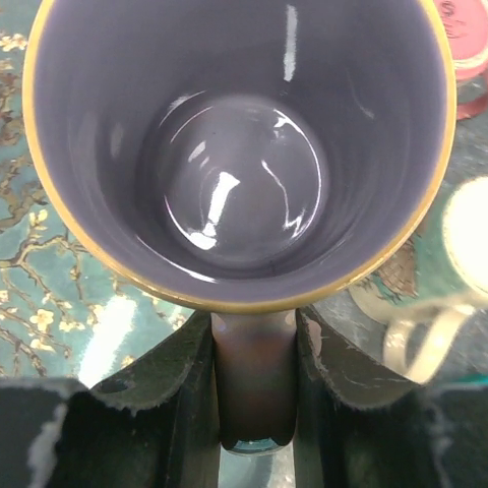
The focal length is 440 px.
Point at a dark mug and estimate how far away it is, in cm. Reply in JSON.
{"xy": [241, 121], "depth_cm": 14.3}
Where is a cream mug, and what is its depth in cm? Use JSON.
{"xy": [478, 259], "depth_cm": 23.9}
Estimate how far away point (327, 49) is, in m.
0.118
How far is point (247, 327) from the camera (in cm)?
10.8
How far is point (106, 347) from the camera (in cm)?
32.3
